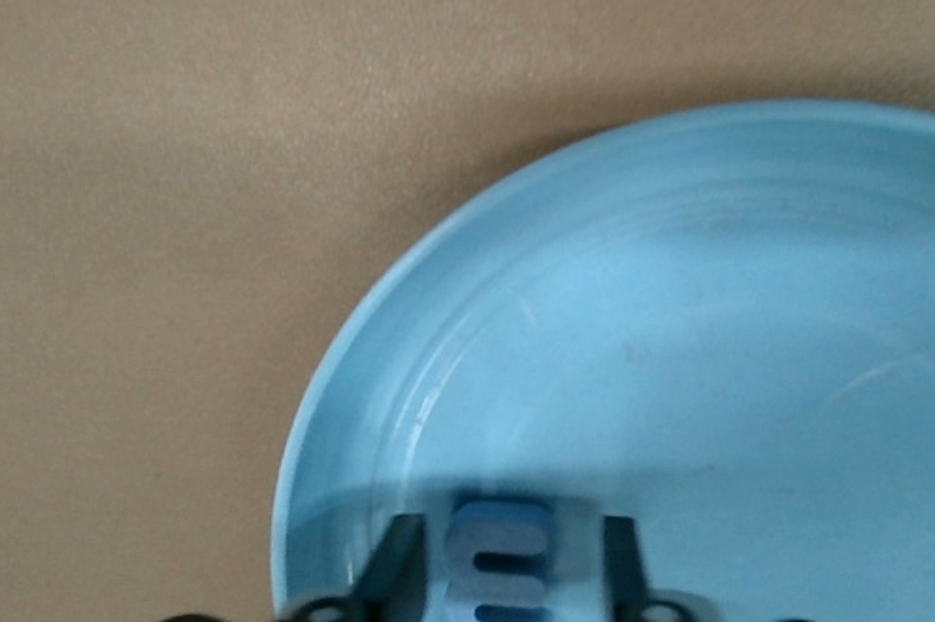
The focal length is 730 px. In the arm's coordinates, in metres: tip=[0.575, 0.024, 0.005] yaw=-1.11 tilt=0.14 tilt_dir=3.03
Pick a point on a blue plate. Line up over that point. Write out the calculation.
Blue plate: pixel (834, 342)
Spot straight below the gripper: (511, 580)
Gap right in the image ≈ 0.070 m
Gap up in the image ≈ 0.055 m
Image right, in the arm's axes = (cos(yaw), sin(yaw)) = (cos(-1.11), sin(-1.11)) = (0.445, -0.896)
Image up, in the arm's axes = (-sin(yaw), cos(yaw)) = (0.896, 0.445)
Move = gap right · image right + gap up · image up = 0.070 · (0.445, -0.896) + 0.055 · (0.896, 0.445) = (0.080, -0.038) m
Target = tip + move = (0.575, 0.024) + (0.080, -0.038) = (0.655, -0.014) m
Distance to move = √(0.080² + (-0.038)²) = 0.089 m
Lined up already (within 0.02 m)? 0.089 ≥ 0.02, so no
